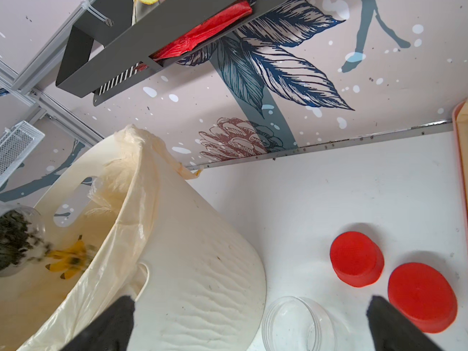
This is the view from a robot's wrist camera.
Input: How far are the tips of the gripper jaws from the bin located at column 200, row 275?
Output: 204 mm.
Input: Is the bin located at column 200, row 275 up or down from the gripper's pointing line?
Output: Down.
